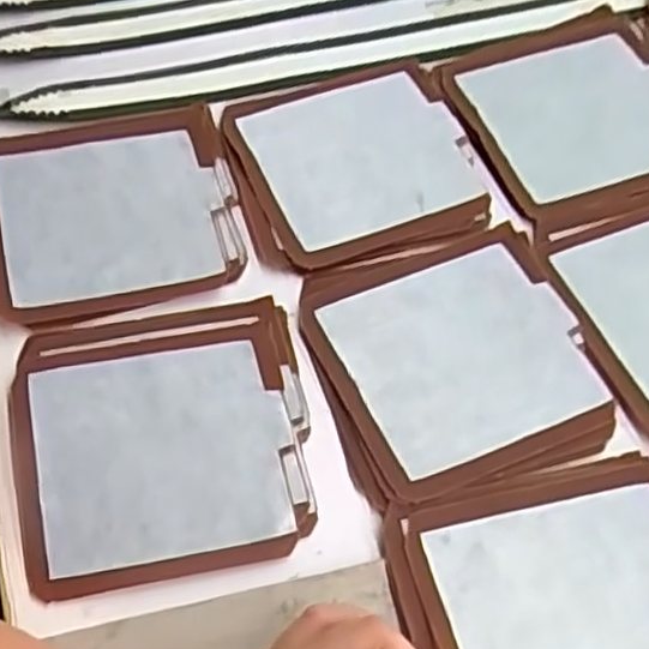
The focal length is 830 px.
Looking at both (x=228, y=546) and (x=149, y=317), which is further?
(x=149, y=317)

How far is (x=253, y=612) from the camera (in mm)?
362

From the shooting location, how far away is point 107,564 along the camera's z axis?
0.363 m

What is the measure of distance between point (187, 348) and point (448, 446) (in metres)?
0.141

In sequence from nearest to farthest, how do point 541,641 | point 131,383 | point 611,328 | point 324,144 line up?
1. point 541,641
2. point 131,383
3. point 611,328
4. point 324,144

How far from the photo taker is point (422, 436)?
413mm

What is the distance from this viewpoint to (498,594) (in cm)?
37.6

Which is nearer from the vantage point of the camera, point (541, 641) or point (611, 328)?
point (541, 641)

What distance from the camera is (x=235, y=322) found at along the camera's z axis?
0.442 metres

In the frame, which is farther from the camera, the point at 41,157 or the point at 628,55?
the point at 628,55

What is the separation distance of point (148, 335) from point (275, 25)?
24.2 cm

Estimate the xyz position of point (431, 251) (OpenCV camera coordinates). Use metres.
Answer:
(0.057, -0.039, 0.476)

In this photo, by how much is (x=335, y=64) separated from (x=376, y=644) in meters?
0.366

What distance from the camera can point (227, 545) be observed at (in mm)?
374

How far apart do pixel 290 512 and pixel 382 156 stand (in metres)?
0.228

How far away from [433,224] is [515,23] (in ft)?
0.563

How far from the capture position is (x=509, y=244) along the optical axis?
481mm

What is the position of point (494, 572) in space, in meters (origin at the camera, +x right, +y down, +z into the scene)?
(0.076, 0.114, 0.381)

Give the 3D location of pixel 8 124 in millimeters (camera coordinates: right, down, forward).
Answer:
(-189, -119, 490)

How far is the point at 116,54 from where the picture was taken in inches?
21.07

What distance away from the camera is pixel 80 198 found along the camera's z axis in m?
0.474

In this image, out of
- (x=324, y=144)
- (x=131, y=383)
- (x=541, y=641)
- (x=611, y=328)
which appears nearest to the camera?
(x=541, y=641)

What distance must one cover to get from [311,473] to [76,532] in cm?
11.6
